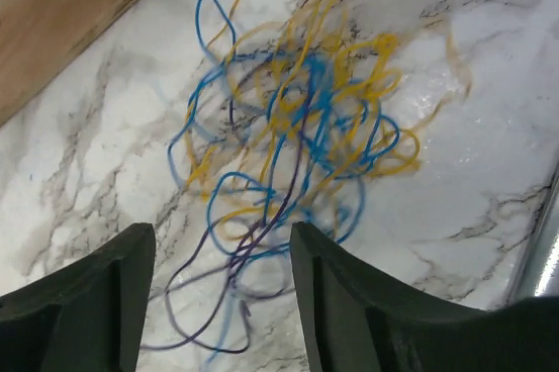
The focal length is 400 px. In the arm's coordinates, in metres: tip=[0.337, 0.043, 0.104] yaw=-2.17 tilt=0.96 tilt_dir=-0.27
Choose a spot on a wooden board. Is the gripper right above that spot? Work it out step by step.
Wooden board: pixel (14, 6)
Where the gripper would land: (291, 217)
Error right in the image: about -0.204 m
Error up in the image: about 0.154 m
Image right, in the arm's axes = (cos(yaw), sin(yaw)) = (cos(-2.17), sin(-2.17)) = (-0.564, -0.826)
Image up, in the arm's axes = (-sin(yaw), cos(yaw)) = (0.826, -0.564)
Move = error right * image right + error up * image up = -0.204 * (-0.564, -0.826) + 0.154 * (0.826, -0.564) = (0.242, 0.082) m
Target = tip + move = (0.337, 0.043) + (0.242, 0.082) = (0.579, 0.125) m
Length of the move = sqrt(0.242^2 + 0.082^2) = 0.256 m
Lined up (within 0.02 m)? 0.256 >= 0.02, so no
